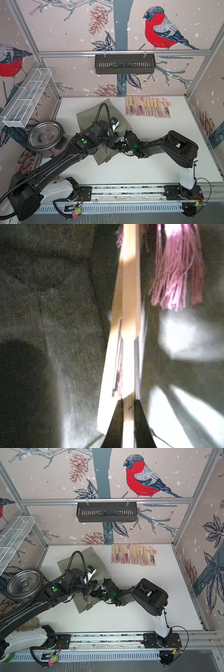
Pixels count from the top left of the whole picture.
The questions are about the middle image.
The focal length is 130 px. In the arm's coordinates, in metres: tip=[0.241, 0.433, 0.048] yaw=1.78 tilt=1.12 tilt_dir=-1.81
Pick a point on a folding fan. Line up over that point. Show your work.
Folding fan: at (124, 340)
Spot straight below the gripper: (161, 396)
Offset right in the image ≈ 0.010 m (as if seen from straight overhead; perspective puts the point's pixel left of the landing spot)
Offset up in the image ≈ 0.049 m
Image right, in the arm's axes = (cos(yaw), sin(yaw)) = (cos(1.78), sin(1.78)) = (-0.208, 0.978)
Image up, in the arm's axes = (-sin(yaw), cos(yaw)) = (-0.978, -0.208)
Move = offset right × image right + offset up × image up = 0.010 × (-0.208, 0.978) + 0.049 × (-0.978, -0.208) = (-0.050, 0.000) m
Target = tip + move = (0.241, 0.433) + (-0.050, 0.000) = (0.191, 0.433) m
Distance to move = √((-0.050)² + 0.000²) = 0.050 m
Lined up before the move (within 0.02 m)? 0.050 ≥ 0.02, so no
